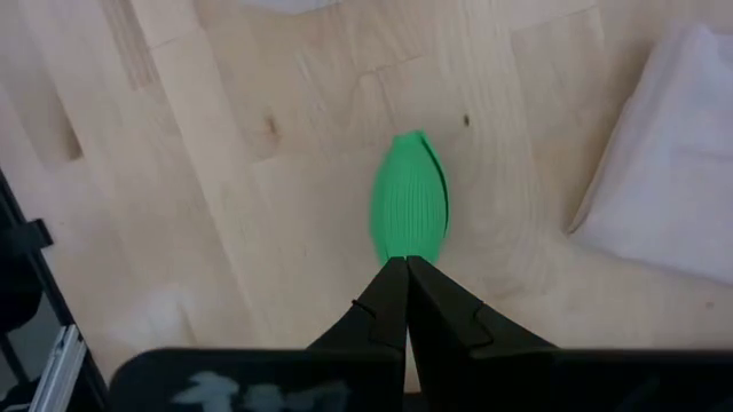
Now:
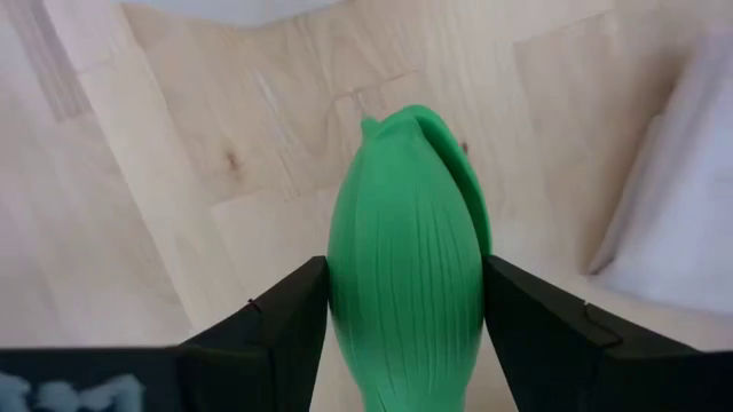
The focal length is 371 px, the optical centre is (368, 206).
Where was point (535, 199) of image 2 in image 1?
[525, 166]
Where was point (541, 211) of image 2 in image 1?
[529, 176]
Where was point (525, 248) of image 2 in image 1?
[514, 208]
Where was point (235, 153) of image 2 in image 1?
[274, 119]
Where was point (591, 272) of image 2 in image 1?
[570, 231]
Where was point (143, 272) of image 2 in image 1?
[193, 218]
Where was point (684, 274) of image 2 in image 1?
[646, 232]
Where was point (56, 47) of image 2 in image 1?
[135, 27]
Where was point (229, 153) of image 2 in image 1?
[269, 119]
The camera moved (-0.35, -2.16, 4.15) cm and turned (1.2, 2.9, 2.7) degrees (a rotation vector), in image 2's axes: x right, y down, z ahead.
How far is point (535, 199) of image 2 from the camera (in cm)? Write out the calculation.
Same point in image 1: (525, 166)
Lens distortion: small
With the camera's turn undone = (525, 166) rotated by (-1.2, -2.9, -2.7) degrees = (501, 168)
Parallax in x = 501 − 535 = -34 px
Pixels from centre = 501 − 368 = 133 px
Depth = (focal length × move right − pixels from centre × move ahead) / parallax = (371 × (-0.35) − 133 × 4.15) / (-34) = (-129.85 − 551.95) / (-34) = -681.8 / (-34) = 20.1 cm
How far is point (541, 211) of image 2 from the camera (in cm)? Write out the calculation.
Same point in image 1: (529, 176)
Lens distortion: small
With the camera's turn undone = (529, 176) rotated by (-1.2, -2.9, -2.7) degrees = (506, 177)
Parallax in x = 506 − 541 = -35 px
Pixels from centre = 506 − 368 = 138 px
Depth = (focal length × move right − pixels from centre × move ahead) / parallax = (371 × (-0.35) − 138 × 4.15) / (-35) = (-129.85 − 572.7) / (-35) = -702.55 / (-35) = 20.1 cm
